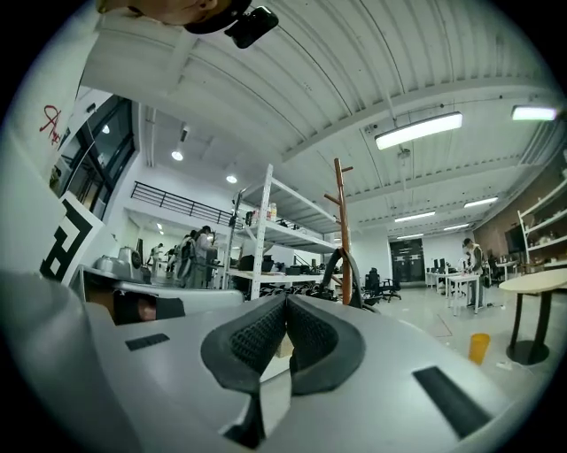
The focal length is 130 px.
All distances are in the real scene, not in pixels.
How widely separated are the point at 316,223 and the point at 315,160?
1121 mm

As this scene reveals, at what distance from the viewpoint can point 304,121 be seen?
151.4cm

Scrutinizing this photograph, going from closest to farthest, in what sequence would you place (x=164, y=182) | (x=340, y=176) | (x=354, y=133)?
1. (x=340, y=176)
2. (x=354, y=133)
3. (x=164, y=182)

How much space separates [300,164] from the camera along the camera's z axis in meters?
2.311

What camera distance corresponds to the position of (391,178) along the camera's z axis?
229.9 cm

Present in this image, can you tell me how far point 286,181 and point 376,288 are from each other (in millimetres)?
4765

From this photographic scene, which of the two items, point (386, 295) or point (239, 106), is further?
point (386, 295)

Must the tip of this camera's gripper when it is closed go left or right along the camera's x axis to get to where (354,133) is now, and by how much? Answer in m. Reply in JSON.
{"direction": "right", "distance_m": 0.993}

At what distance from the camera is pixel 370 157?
1.930 m

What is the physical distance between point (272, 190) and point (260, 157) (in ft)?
4.188

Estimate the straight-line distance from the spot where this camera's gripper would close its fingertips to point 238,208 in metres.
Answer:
1.452

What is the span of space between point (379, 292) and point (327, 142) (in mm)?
5083

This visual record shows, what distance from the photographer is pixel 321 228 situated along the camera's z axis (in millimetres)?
2476

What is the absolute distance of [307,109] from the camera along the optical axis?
1.338m

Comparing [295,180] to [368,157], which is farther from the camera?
[295,180]

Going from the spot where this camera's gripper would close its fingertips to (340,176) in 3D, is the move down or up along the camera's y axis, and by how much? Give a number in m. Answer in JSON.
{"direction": "up", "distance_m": 0.331}

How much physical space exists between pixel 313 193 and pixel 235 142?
2.085m

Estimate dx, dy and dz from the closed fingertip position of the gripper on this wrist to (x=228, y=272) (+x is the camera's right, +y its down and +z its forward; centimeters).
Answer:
(-57.0, 39.4, 112.9)

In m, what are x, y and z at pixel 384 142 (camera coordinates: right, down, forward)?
(1.175, -1.027, 1.230)

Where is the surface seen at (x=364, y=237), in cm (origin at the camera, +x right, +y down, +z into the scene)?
(333.1, 43.5, 520.1)

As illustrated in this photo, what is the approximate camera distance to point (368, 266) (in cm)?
485.1

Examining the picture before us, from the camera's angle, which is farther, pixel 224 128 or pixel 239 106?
pixel 224 128

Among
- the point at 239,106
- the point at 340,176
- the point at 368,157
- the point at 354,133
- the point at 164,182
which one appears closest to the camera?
the point at 340,176

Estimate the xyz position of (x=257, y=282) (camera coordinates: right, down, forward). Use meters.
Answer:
(-0.197, 0.381, 0.871)

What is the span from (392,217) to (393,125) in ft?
11.248

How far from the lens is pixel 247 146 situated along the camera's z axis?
1972 mm

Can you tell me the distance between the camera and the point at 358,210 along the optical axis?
376.4cm
